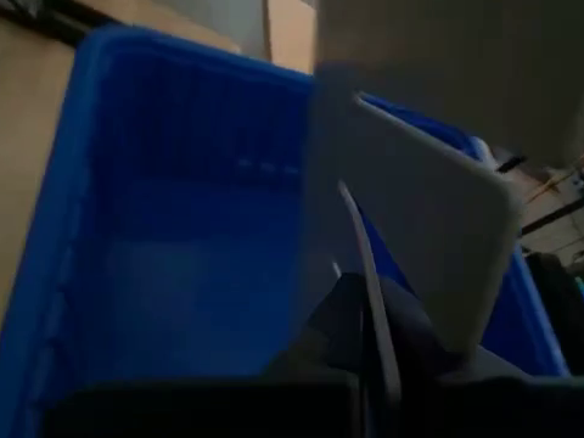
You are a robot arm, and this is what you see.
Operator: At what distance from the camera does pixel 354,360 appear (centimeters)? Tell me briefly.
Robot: From the viewpoint of this photo, pixel 354,360 is 6.1 centimeters away.
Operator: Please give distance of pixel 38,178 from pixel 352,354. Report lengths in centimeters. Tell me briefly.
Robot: In the real scene, pixel 38,178 and pixel 352,354 are separated by 50.0 centimeters, point to point.
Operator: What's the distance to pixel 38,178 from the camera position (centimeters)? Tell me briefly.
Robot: The depth of pixel 38,178 is 46.4 centimeters.
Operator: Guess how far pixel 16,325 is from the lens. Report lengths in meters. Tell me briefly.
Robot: In camera coordinates, pixel 16,325 has a depth of 0.222 meters.
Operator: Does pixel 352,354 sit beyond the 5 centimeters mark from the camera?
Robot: Yes
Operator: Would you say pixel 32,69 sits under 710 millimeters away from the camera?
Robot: Yes
